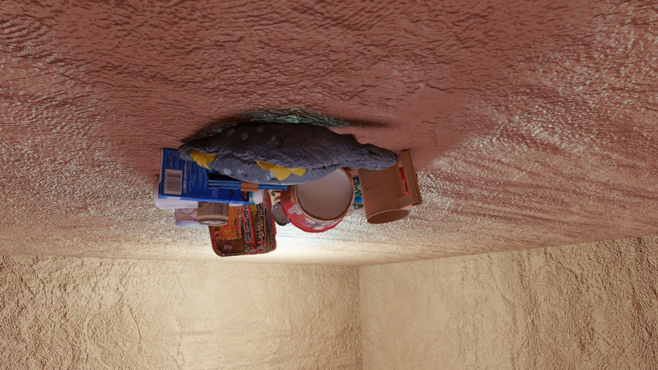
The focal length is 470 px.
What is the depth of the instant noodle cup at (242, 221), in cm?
109.1
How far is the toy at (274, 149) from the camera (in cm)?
70.6
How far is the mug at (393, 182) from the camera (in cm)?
87.5
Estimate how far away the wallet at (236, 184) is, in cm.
80.8
